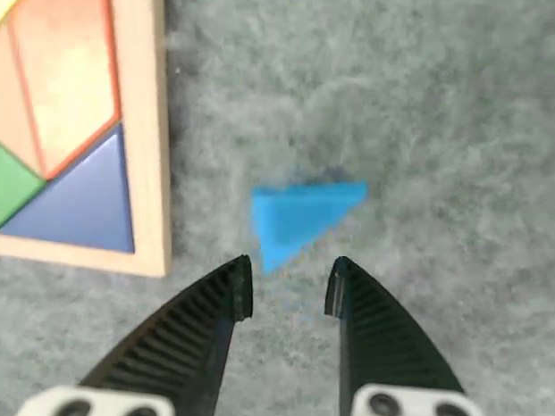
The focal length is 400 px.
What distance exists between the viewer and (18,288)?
0.17m

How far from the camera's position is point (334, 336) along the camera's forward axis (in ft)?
0.55

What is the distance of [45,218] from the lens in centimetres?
13.6

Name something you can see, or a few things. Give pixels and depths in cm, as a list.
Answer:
- light blue triangle (298, 216): 12.9 cm

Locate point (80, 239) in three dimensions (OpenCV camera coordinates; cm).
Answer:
(-6.8, 1.1, 14.0)

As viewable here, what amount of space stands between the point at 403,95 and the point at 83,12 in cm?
8.5

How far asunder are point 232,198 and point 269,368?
90mm

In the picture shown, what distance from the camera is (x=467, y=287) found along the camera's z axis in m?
0.15

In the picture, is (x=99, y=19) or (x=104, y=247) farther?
(x=104, y=247)

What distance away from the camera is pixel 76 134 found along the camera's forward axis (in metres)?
0.12

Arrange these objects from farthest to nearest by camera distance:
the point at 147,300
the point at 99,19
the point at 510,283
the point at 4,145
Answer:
the point at 147,300 → the point at 510,283 → the point at 4,145 → the point at 99,19

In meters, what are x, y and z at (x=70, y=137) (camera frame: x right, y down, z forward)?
(-0.060, -0.020, 0.118)

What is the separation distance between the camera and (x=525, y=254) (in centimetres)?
13.7

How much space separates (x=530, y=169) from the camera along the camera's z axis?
120 mm

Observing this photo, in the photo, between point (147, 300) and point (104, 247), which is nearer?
point (104, 247)

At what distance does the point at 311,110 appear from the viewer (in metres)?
0.12

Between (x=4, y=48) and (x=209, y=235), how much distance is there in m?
0.08

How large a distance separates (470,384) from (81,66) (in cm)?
19.1
